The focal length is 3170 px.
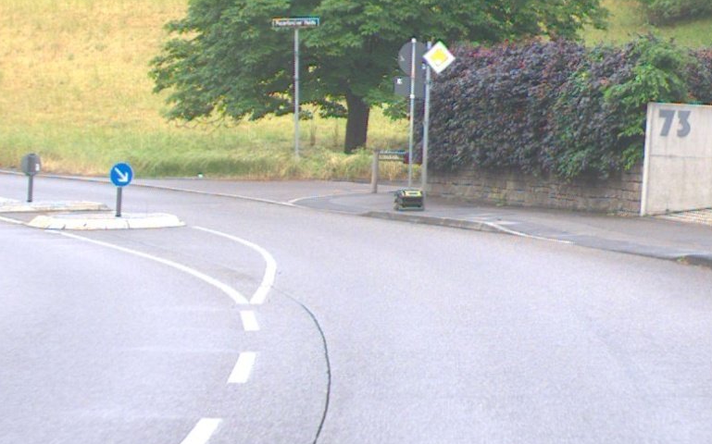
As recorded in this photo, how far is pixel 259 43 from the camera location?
7922cm

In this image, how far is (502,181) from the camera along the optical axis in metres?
59.2

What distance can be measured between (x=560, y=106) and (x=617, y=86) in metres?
2.85

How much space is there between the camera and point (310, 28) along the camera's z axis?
7820cm

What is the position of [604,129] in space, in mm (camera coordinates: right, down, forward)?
(4167, -1545, 53158)

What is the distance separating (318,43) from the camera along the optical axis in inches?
3069

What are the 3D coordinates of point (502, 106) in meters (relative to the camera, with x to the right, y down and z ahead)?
(2.71, -2.12, 58.73)

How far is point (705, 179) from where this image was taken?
51.3 m

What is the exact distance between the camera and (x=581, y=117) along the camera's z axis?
5433 cm

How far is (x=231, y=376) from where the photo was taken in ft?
69.7

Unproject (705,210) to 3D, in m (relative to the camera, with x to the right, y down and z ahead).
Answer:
(5.63, -0.19, 50.97)

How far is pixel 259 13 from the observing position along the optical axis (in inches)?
3047

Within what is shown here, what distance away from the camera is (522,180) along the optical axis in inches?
2293
